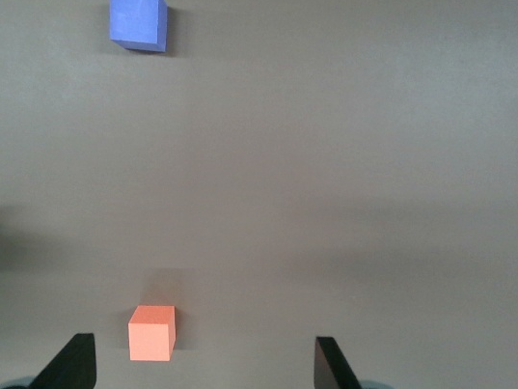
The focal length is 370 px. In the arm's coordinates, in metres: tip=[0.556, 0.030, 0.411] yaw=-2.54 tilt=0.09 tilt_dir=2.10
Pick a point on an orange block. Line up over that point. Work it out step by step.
Orange block: pixel (150, 332)
Spot straight below the gripper: (224, 191)
Error right in the image: about -0.113 m
Error up in the image: about -0.204 m
Image right, in the arm's axes = (cos(yaw), sin(yaw)) = (cos(-2.54), sin(-2.54)) = (-0.824, -0.566)
Image up, in the arm's axes = (-sin(yaw), cos(yaw)) = (0.566, -0.824)
Move = error right * image right + error up * image up = -0.113 * (-0.824, -0.566) + (-0.204) * (0.566, -0.824) = (-0.022, 0.232) m
Goal = tip + move = (0.556, 0.030) + (-0.022, 0.232) = (0.534, 0.262) m
Length of the move = sqrt((-0.022)^2 + 0.232^2) = 0.233 m
Lined up already (within 0.02 m)? 0.233 >= 0.02, so no
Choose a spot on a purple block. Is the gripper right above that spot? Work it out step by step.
Purple block: pixel (137, 17)
Spot straight below the gripper: (224, 191)
Error right in the image: about -0.102 m
Error up in the image: about 0.228 m
Image right, in the arm's axes = (cos(yaw), sin(yaw)) = (cos(-2.54), sin(-2.54)) = (-0.824, -0.566)
Image up, in the arm's axes = (-sin(yaw), cos(yaw)) = (0.566, -0.824)
Move = error right * image right + error up * image up = -0.102 * (-0.824, -0.566) + 0.228 * (0.566, -0.824) = (0.213, -0.130) m
Goal = tip + move = (0.556, 0.030) + (0.213, -0.130) = (0.769, -0.100) m
Length of the move = sqrt(0.213^2 + (-0.130)^2) = 0.250 m
Lined up (within 0.02 m)? 0.250 >= 0.02, so no
